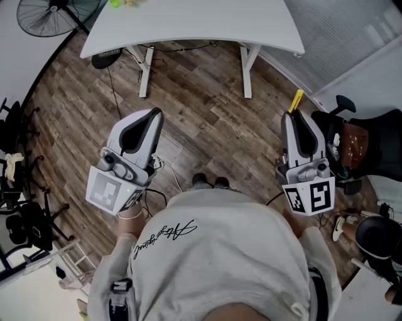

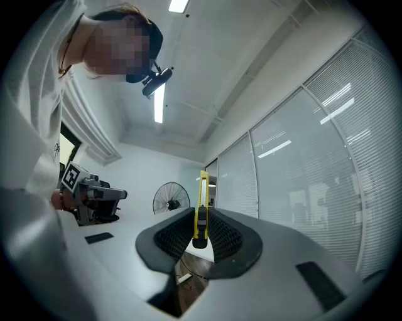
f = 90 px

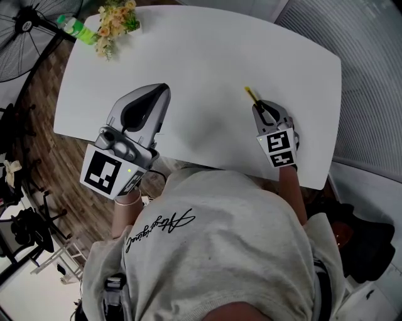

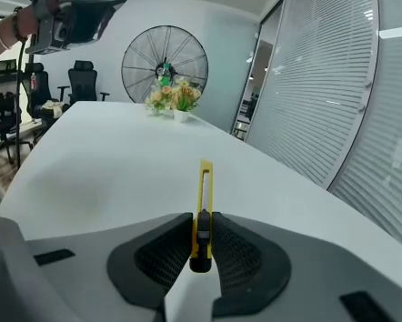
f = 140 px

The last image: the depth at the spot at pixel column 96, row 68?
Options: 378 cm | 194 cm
194 cm

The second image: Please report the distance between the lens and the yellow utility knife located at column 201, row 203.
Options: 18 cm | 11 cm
11 cm

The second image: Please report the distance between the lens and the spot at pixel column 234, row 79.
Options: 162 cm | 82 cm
162 cm

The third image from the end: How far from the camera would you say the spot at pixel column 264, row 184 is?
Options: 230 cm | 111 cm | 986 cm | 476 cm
111 cm

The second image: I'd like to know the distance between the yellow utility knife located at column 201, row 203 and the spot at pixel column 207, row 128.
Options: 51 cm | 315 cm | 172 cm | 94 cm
315 cm

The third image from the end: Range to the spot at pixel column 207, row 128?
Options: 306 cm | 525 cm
306 cm

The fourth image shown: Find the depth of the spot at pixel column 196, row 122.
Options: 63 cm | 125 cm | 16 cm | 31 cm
63 cm

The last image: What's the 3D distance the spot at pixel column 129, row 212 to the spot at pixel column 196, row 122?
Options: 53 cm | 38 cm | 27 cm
53 cm

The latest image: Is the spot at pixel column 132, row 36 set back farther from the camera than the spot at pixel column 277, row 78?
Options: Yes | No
Yes

